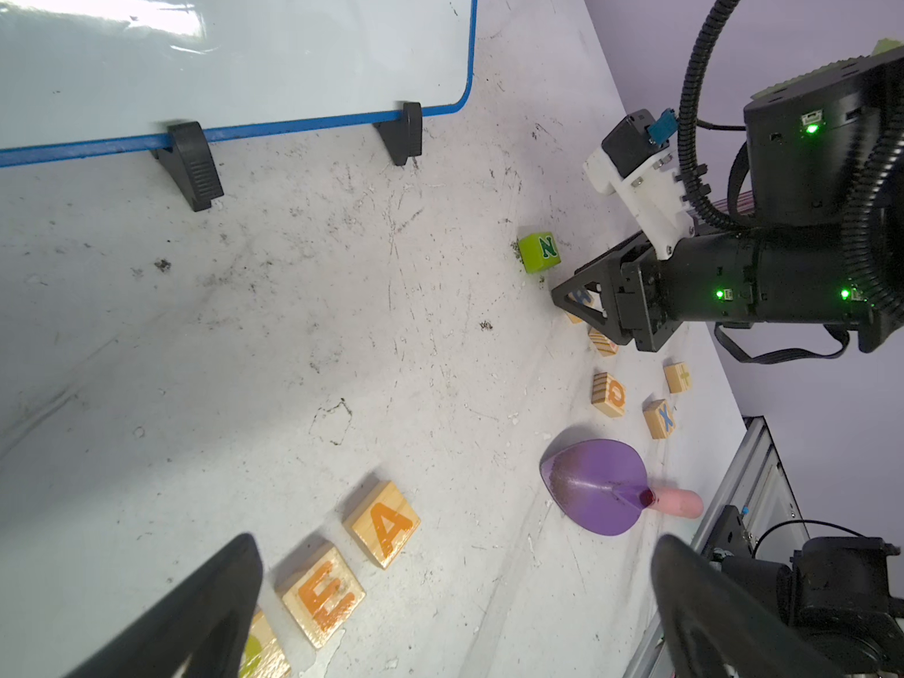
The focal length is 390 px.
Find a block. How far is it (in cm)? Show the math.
Location: (383, 520)
Endpoints: (363, 501), (405, 543)
Apparent size = sqrt((405 - 363)^2 + (543 - 501)^2) = 59 px
True size: about 3.2 cm
Distance = focal length * true size / apparent size = 390 * 3.2 / 59 = 21.2 cm
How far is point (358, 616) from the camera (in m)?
0.202
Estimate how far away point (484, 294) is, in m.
0.314
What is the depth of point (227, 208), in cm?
21.1
